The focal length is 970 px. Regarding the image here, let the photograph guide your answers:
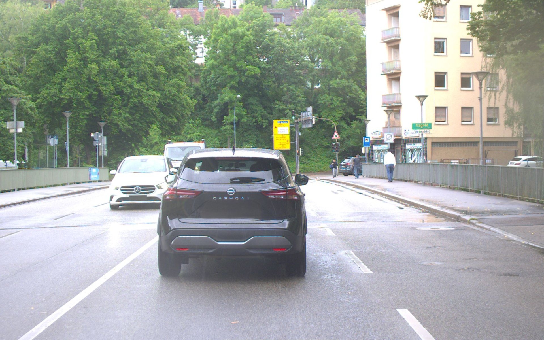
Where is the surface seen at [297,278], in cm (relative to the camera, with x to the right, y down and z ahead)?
(31, 128, 1115)

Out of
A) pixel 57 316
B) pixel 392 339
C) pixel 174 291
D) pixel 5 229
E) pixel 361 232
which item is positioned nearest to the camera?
pixel 392 339

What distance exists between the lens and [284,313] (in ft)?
31.0

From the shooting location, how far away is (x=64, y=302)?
33.3 ft

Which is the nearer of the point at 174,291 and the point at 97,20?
the point at 174,291

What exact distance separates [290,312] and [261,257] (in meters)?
1.72

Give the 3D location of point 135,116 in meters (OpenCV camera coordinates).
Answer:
(-11.02, -4.05, 79.10)

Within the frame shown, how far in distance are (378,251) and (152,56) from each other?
65514mm

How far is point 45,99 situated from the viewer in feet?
259

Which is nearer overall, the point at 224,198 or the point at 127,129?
the point at 224,198

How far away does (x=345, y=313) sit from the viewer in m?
9.46

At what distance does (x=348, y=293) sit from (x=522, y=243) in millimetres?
7023

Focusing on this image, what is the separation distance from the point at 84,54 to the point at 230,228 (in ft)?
224

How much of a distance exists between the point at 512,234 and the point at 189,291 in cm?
940

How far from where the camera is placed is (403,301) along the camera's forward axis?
1027cm

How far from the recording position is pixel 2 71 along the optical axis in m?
67.0

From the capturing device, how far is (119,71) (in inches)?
3102

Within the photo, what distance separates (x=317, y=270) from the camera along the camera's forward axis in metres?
12.9

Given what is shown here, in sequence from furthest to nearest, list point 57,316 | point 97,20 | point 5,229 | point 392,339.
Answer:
1. point 97,20
2. point 5,229
3. point 57,316
4. point 392,339

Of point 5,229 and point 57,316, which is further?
point 5,229

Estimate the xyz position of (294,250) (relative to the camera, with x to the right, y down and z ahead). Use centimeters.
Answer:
(28, 95, 1105)

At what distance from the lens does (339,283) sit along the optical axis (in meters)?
11.7

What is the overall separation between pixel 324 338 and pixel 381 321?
0.92 metres
